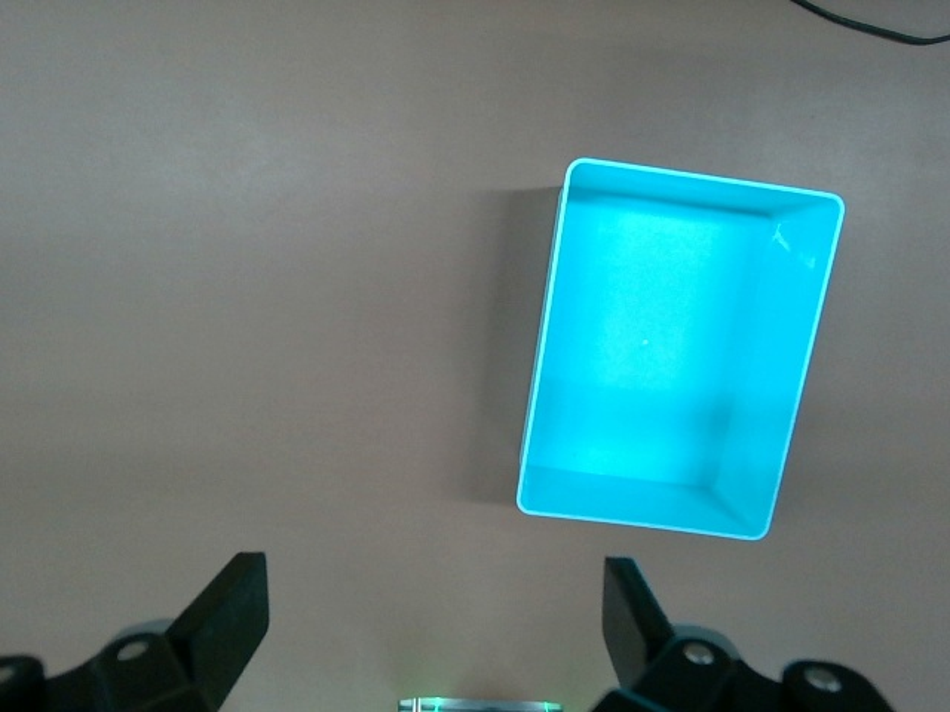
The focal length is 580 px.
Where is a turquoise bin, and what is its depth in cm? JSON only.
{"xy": [688, 278], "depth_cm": 60.2}
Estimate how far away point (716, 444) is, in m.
0.634
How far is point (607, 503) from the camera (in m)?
0.574
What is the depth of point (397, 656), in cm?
67.5
